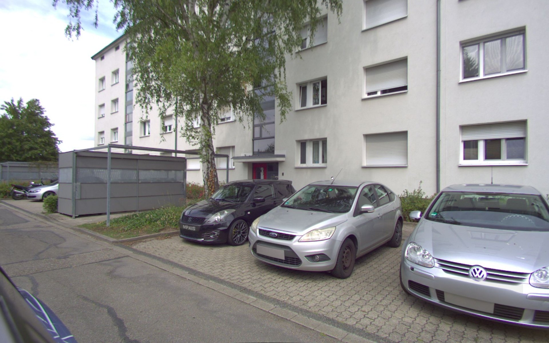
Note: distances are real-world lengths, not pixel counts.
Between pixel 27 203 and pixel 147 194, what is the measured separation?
10574 millimetres

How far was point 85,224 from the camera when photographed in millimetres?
8664

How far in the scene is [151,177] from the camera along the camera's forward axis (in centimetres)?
1200

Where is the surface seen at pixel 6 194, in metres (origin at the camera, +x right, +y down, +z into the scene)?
(-16.76, 1.49, 18.13)

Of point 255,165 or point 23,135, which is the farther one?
point 23,135

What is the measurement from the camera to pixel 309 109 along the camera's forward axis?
13.4 meters

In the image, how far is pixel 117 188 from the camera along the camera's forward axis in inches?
433

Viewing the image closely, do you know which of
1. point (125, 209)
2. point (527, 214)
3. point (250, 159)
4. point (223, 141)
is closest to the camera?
point (527, 214)

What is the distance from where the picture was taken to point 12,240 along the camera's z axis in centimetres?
658

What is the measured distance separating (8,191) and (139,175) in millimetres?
12969

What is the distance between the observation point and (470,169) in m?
9.40

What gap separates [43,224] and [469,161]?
14260mm

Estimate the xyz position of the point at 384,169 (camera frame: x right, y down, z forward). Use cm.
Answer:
(448, -4, 1118)

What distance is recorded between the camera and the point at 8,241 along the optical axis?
6478 mm

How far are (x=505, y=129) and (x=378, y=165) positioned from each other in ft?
13.5

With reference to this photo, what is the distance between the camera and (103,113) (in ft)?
99.4

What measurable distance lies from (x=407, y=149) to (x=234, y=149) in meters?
9.41

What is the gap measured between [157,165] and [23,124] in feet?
70.0

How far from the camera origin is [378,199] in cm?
571

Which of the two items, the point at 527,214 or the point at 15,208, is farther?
the point at 15,208

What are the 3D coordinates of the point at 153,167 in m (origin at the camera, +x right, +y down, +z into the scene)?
(-4.93, -0.12, 12.05)

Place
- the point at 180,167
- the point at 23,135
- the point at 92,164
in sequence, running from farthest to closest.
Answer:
the point at 23,135
the point at 180,167
the point at 92,164

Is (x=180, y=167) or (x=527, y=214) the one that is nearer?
(x=527, y=214)
